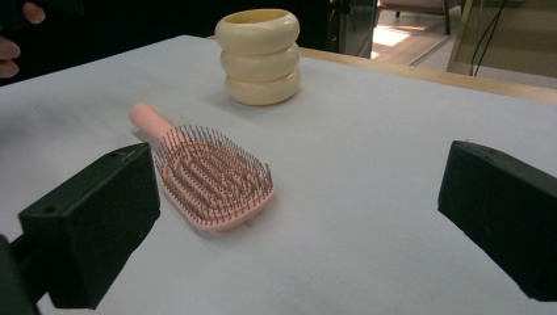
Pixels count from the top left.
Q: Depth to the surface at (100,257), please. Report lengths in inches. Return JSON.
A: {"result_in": 2.5}
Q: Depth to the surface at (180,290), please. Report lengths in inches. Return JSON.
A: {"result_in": 7.0}
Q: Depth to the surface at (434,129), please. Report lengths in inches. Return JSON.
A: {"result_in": 11.7}
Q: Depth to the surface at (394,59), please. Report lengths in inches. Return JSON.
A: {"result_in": 95.7}
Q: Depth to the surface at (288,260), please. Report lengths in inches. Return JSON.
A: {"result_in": 7.4}
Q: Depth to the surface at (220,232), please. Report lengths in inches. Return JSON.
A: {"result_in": 8.3}
